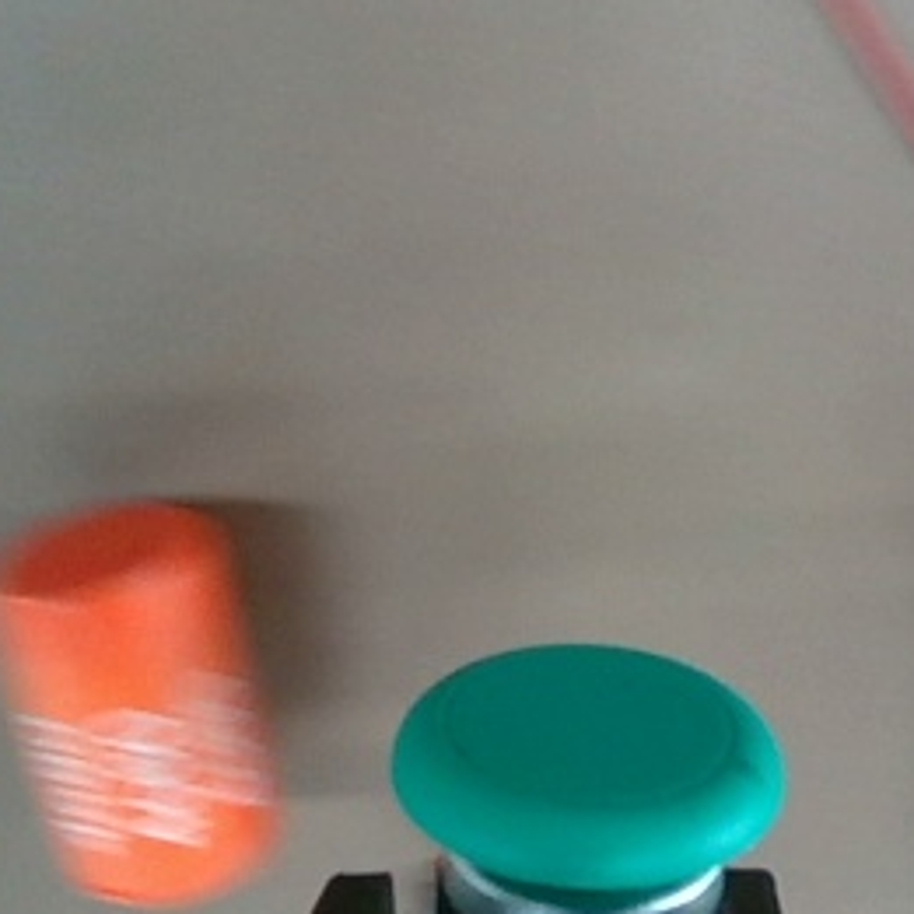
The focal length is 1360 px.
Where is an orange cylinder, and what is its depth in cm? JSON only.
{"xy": [113, 604], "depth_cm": 28.0}
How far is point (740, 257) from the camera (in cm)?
29.2
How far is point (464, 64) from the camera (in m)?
0.275
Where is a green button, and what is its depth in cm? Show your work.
Pixel: (572, 768)
Edge pixels: (393, 761), (782, 776)
Apparent size = sqrt((782 - 393)^2 + (776 - 761)^2) = 389 px
True size ≈ 3.8 cm
Distance = focal length * true size / apparent size = 1360 * 3.8 / 389 = 13.3 cm
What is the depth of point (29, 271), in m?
0.291
